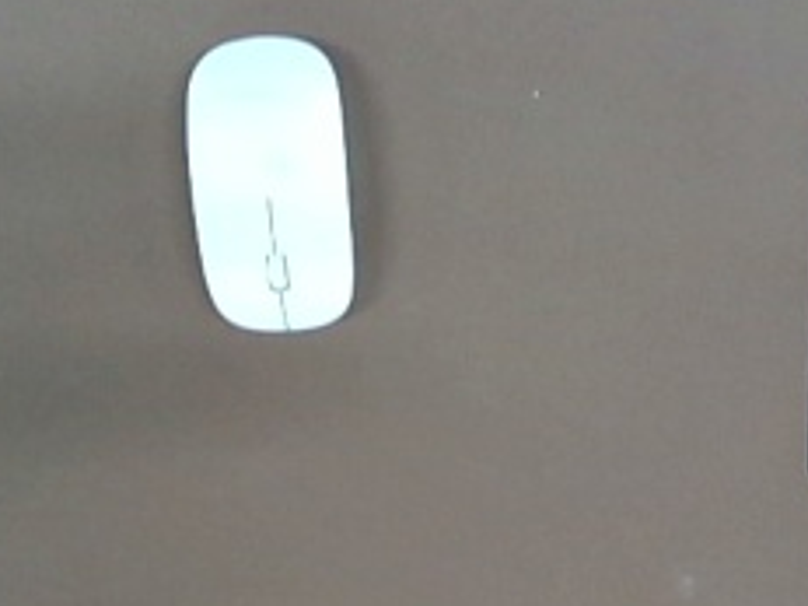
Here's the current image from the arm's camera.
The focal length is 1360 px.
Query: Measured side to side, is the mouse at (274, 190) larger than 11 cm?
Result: No
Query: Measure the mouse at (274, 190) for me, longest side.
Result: About 11.3 cm
